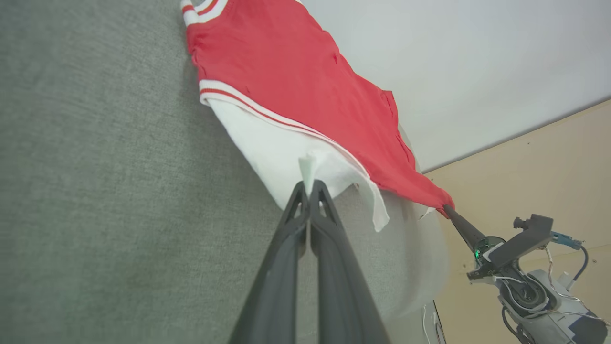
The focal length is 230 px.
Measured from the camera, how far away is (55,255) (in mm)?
100

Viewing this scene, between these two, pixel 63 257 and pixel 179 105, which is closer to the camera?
pixel 63 257

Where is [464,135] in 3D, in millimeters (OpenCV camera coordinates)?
(760, -229, 1112)

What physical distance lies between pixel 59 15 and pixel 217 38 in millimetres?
106

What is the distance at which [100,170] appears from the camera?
0.396 ft

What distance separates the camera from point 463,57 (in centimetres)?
71.7

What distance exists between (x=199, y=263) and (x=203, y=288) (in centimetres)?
1.6

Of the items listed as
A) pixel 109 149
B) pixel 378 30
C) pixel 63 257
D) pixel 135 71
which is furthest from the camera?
pixel 378 30

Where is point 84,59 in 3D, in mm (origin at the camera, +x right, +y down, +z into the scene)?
(-127, -71, 127)

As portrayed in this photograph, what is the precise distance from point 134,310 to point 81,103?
0.114 m

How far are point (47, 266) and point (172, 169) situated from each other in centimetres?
7.5

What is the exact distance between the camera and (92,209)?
115 mm

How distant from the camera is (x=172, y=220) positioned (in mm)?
142

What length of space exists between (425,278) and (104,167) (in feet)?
1.783

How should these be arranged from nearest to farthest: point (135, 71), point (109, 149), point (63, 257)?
point (63, 257) → point (109, 149) → point (135, 71)

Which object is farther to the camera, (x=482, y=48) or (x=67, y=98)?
(x=482, y=48)

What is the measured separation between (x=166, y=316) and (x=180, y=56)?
182 millimetres

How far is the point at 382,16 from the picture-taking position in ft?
1.890

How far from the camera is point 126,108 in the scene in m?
0.138

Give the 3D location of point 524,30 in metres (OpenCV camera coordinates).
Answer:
(0.643, -0.450, 0.648)

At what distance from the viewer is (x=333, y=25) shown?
57.9 centimetres

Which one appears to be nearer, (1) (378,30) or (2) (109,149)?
(2) (109,149)

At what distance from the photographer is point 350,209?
0.307 metres
